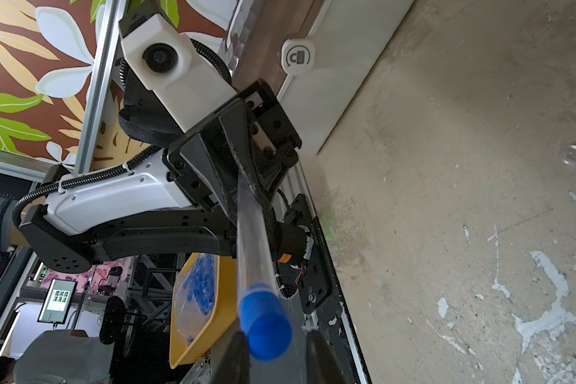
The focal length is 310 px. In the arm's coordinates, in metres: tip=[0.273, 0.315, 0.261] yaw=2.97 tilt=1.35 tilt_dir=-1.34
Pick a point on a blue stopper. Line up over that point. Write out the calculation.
Blue stopper: pixel (265, 326)
Going straight down, the gripper lands at: (276, 348)
Gap right in the picture: about 0.001 m
Gap up in the picture: about 0.005 m
Picture right, in the arm's axes = (cos(yaw), sin(yaw)) = (cos(2.97), sin(2.97)) = (-0.985, 0.171)
Picture up, in the arm's axes = (-sin(yaw), cos(yaw)) = (-0.171, -0.985)
Move = gap right * picture right + gap up * picture up = 0.001 * (-0.985, 0.171) + 0.005 * (-0.171, -0.985) = (-0.002, -0.005) m
New position = tip + move = (0.273, 0.315) + (-0.002, -0.005) = (0.271, 0.310) m
Distance to move = sqrt((-0.002)^2 + (-0.005)^2) = 0.005 m
Lined up before the move (within 0.02 m)? 0.005 < 0.02, so yes
